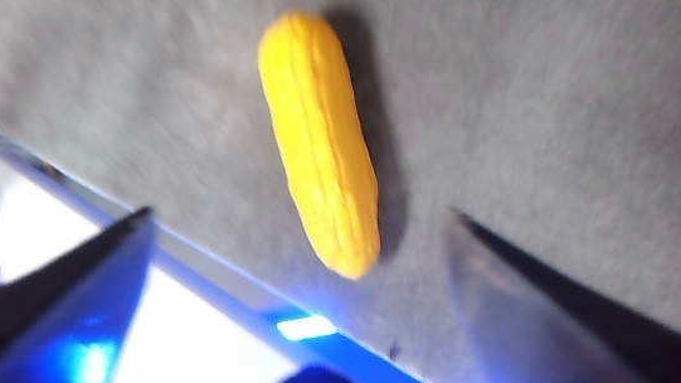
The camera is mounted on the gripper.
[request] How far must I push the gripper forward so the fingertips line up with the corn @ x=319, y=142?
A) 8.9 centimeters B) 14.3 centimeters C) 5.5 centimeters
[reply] B
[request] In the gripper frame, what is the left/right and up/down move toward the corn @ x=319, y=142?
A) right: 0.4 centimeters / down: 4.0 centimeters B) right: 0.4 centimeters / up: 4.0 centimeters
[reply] A
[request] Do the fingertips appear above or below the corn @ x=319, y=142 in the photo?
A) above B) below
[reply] B
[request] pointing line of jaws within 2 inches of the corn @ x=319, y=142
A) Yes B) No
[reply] A
